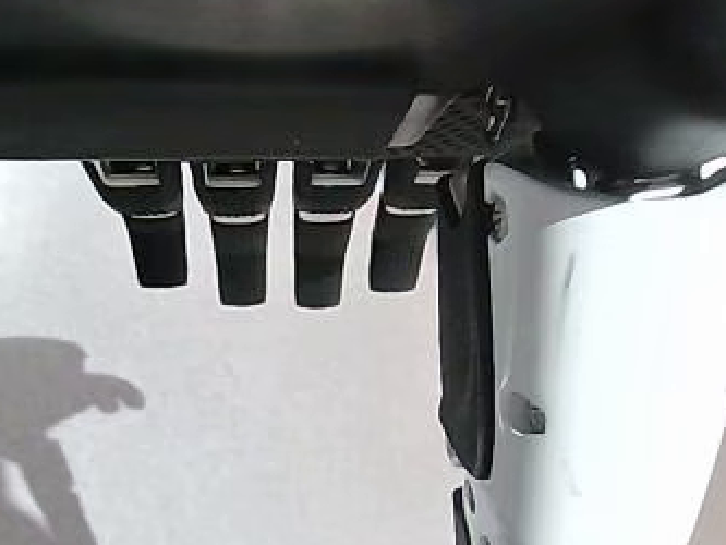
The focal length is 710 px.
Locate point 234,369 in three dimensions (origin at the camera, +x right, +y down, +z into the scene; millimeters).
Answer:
(-89, 67, 482)

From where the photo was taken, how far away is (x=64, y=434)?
39.2 cm

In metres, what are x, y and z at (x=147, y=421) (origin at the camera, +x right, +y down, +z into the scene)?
(-0.136, 0.094, 0.428)

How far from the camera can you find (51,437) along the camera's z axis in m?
0.387

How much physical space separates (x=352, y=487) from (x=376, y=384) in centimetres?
8.7

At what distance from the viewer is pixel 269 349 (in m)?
0.506

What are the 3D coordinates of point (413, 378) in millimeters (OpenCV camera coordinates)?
(41, 88, 589)

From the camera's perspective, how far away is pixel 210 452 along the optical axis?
0.449 meters

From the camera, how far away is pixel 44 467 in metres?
0.379

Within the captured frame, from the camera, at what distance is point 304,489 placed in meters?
0.487

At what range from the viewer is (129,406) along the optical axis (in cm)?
42.3

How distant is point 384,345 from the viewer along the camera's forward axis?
1.912 feet

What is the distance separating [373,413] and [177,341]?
17.4cm

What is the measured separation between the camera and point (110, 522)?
0.393m
